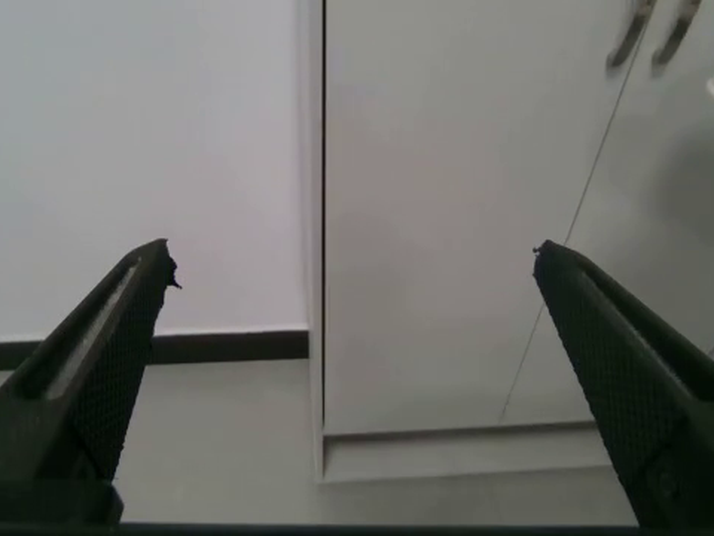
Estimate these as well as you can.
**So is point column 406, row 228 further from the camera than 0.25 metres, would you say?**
Yes.

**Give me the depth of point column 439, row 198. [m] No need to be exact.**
0.36 metres.

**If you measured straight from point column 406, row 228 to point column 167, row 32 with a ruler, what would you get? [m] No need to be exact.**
0.32 metres.

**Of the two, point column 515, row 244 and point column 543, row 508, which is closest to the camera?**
Point column 515, row 244.

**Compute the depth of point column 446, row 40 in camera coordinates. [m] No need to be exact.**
0.30 metres.

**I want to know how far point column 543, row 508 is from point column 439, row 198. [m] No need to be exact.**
0.46 metres.

